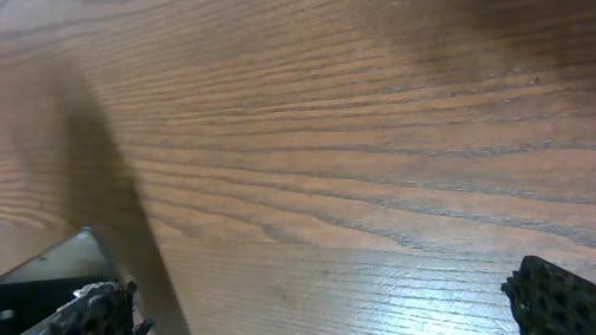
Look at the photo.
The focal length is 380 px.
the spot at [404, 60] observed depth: 21.3 centimetres.
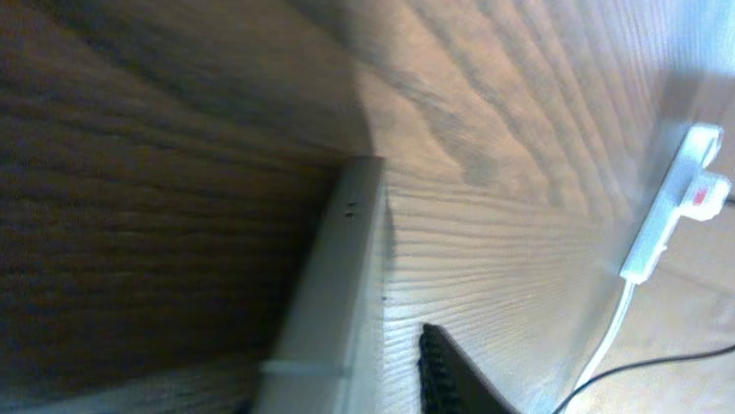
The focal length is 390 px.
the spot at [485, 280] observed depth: 16.5 centimetres.
